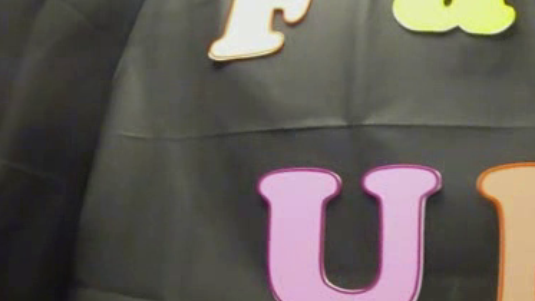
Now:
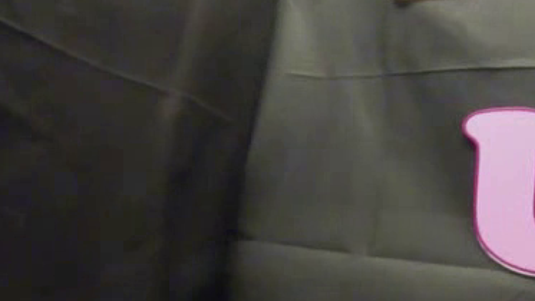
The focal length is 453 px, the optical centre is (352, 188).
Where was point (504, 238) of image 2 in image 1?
[295, 293]
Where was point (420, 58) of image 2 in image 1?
[227, 119]
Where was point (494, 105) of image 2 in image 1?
[286, 165]
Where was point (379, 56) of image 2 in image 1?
[196, 117]
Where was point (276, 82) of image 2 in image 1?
[105, 142]
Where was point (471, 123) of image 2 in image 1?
[264, 184]
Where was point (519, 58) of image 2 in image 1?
[312, 117]
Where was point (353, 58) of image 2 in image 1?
[171, 119]
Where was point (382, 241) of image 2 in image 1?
[182, 294]
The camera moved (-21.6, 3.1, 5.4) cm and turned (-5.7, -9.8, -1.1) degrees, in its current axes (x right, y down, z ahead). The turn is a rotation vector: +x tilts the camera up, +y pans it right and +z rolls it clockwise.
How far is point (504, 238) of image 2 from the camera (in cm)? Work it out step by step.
Match in image 1: (295, 293)
Lens distortion: too large to triangulate
Depth by eye ≈ 67.1 cm
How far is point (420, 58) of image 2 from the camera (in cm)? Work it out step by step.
Match in image 1: (227, 119)
Lens distortion: too large to triangulate
Depth by eye ≈ 77.9 cm
